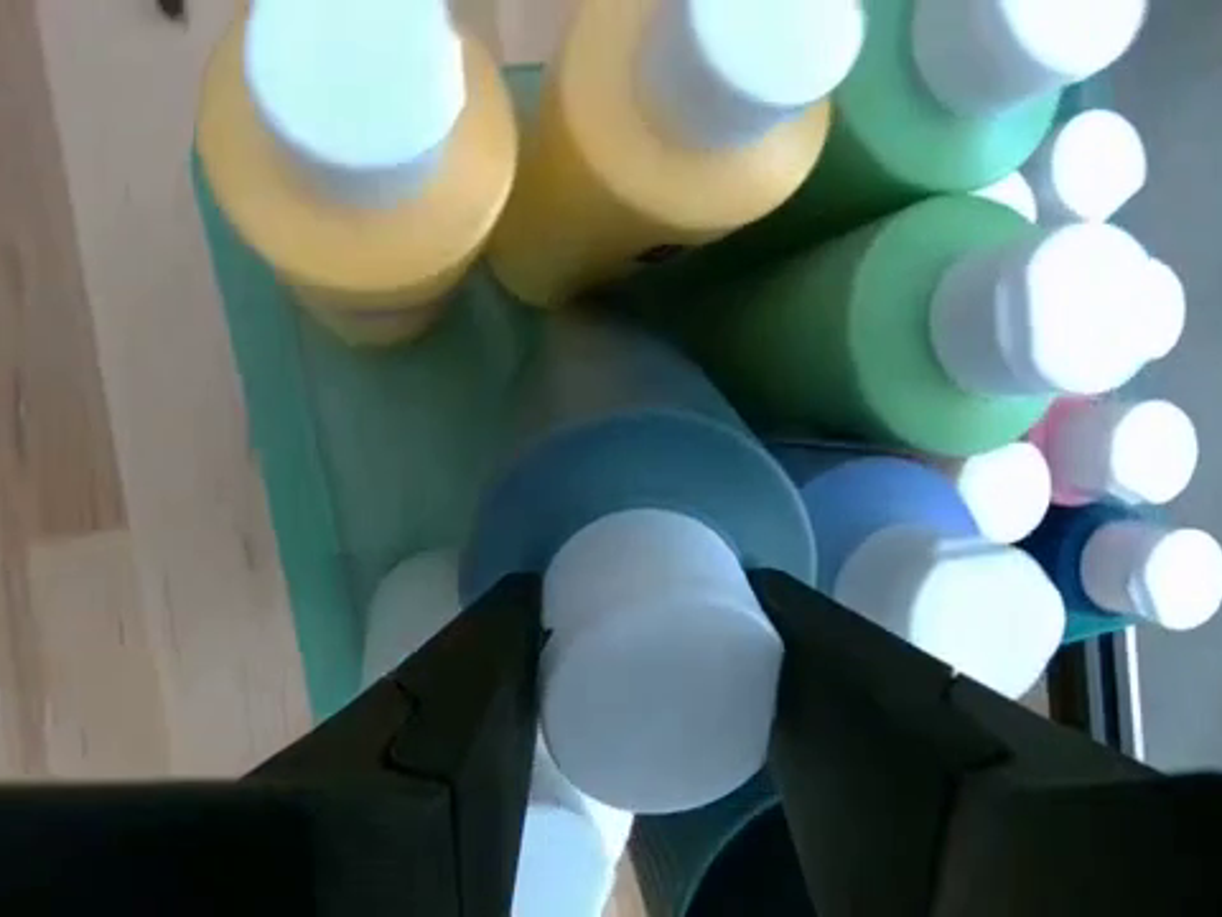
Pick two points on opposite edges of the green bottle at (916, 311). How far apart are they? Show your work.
Actual size: about 4.6 cm
Opposite edges: (879, 223), (976, 453)
Apparent size = sqrt((976 - 879)^2 + (453 - 223)^2) = 250 px
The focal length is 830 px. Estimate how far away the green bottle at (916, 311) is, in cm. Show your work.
Depth = focal length * actual size / apparent size = 830 * 4.6 / 250 = 15.3 cm
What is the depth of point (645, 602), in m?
0.083
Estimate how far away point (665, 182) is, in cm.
13.9
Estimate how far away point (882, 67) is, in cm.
14.6
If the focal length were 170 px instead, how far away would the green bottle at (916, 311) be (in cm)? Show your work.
Depth = focal length * actual size / apparent size = 170 * 4.6 / 250 = 3.1 cm
